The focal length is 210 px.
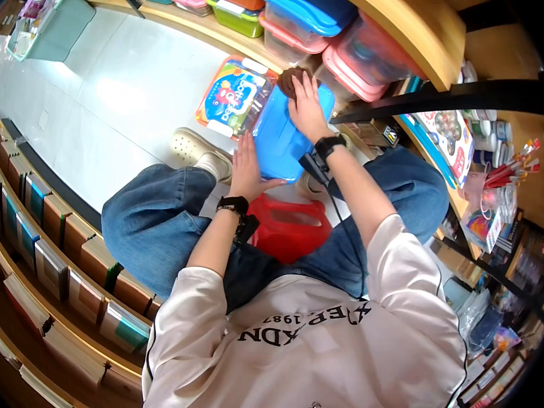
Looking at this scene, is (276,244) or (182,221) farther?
(276,244)

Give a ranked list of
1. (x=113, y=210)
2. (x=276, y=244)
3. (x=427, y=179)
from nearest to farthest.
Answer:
(x=113, y=210), (x=427, y=179), (x=276, y=244)

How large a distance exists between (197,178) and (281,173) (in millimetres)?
194

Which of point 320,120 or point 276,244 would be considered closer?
point 320,120

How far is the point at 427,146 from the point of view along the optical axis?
38.6 cm

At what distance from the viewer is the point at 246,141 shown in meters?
0.434

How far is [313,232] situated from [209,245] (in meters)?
0.328

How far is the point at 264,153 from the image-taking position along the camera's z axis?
44.9cm

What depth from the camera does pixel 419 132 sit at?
0.368 meters

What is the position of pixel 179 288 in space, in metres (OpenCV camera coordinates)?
(-0.128, 0.120, 0.257)

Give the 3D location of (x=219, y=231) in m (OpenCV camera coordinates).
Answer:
(-0.088, 0.046, 0.342)

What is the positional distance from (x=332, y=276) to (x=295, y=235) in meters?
0.151

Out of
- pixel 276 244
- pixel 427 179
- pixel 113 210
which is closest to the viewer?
pixel 113 210

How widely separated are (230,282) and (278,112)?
14.60 inches

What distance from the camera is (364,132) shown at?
22.09 inches

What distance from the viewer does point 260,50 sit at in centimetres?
51.3

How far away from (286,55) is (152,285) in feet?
2.220

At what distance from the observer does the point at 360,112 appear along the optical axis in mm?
527

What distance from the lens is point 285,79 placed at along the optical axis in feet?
1.327

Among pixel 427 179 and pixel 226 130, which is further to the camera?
pixel 226 130

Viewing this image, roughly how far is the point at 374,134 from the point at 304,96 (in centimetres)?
26.0

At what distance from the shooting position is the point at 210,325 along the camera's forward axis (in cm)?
23.2

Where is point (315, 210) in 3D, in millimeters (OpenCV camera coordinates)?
(147, 23, 699)
